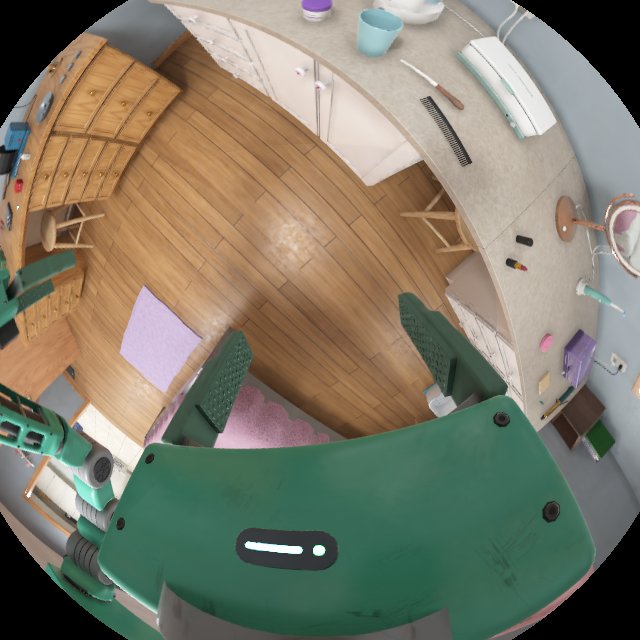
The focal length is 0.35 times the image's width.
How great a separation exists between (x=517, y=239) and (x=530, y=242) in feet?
0.130

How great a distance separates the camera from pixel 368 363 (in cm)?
150.7

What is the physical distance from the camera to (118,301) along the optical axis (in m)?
1.295

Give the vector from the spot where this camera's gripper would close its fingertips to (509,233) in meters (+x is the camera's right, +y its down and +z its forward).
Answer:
(0.441, -0.206, 0.218)

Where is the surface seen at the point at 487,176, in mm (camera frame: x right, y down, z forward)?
(356, -305, 314)

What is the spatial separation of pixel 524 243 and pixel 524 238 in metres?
0.012

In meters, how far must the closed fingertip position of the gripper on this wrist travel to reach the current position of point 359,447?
0.107

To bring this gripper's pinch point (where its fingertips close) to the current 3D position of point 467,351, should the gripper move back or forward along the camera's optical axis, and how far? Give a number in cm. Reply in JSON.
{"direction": "back", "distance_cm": 7.4}

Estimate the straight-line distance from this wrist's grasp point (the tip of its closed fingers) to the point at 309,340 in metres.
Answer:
1.287

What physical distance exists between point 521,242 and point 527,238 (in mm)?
22

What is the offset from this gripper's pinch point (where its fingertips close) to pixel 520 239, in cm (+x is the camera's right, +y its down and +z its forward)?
(46.6, -19.2, 20.5)

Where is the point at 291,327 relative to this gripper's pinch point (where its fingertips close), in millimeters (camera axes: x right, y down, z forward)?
(-177, 42, 1238)

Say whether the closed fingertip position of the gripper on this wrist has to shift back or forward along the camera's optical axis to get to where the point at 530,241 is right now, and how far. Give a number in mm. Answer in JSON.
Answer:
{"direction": "forward", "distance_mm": 179}

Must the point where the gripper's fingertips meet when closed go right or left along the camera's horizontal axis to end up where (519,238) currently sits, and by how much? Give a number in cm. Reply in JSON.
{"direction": "right", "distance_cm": 46.6}

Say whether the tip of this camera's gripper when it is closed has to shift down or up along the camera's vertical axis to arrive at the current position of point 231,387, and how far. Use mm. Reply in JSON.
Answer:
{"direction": "down", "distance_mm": 33}

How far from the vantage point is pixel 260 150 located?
36.20 inches

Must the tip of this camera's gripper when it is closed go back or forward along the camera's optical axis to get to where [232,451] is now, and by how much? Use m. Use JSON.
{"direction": "back", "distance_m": 0.099}

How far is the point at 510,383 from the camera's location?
831 mm

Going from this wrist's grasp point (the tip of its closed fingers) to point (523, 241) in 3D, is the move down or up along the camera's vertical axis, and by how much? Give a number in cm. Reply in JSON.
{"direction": "up", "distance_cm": 18.5}

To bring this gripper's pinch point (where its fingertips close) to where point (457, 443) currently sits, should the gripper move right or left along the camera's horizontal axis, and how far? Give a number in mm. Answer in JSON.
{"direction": "right", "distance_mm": 27}
